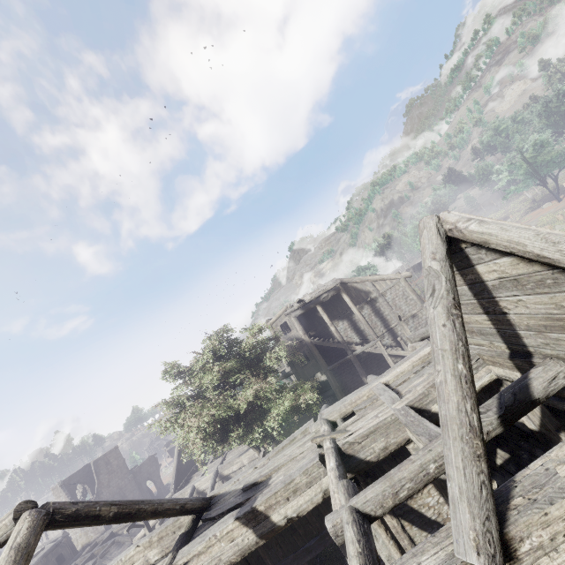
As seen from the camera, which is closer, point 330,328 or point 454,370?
point 454,370

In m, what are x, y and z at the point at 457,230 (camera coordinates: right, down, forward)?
(2.93, -0.86, 4.73)

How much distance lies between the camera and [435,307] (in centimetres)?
426

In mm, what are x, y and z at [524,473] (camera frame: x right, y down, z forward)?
(2905, 2291, 3387)

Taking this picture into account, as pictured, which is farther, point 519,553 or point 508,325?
point 508,325

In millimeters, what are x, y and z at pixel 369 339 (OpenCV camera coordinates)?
(7484, 4900, 24312)

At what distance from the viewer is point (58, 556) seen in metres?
29.7

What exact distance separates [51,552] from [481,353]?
4324 cm

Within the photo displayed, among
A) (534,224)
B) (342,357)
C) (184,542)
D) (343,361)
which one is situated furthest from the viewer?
(534,224)

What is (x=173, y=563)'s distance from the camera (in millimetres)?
6836

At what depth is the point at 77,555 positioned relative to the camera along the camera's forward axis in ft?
93.9

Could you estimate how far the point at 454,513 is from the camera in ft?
10.1

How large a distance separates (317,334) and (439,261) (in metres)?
21.0

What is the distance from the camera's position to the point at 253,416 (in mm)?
15773

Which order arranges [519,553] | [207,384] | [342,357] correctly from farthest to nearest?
[342,357]
[207,384]
[519,553]

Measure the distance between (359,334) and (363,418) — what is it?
17.2m

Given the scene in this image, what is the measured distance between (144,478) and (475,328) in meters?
53.6

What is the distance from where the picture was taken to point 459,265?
18.4 ft

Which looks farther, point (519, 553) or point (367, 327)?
point (367, 327)

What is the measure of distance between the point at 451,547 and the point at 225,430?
1583 centimetres

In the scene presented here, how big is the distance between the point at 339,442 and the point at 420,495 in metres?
4.46

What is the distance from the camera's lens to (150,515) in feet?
23.3

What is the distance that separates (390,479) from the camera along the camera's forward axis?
4.71 meters
